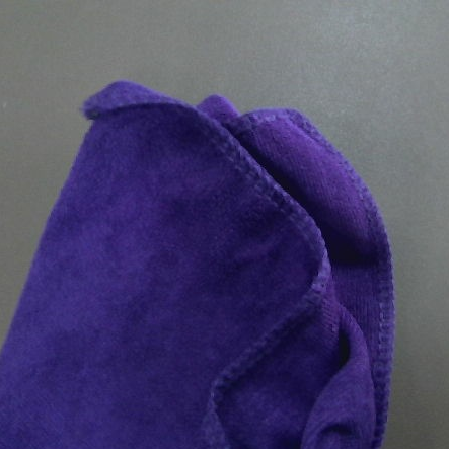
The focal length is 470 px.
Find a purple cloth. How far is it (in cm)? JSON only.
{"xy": [201, 334], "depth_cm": 15.9}
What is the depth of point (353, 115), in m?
0.20
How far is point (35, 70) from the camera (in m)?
0.19
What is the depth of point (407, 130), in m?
0.20
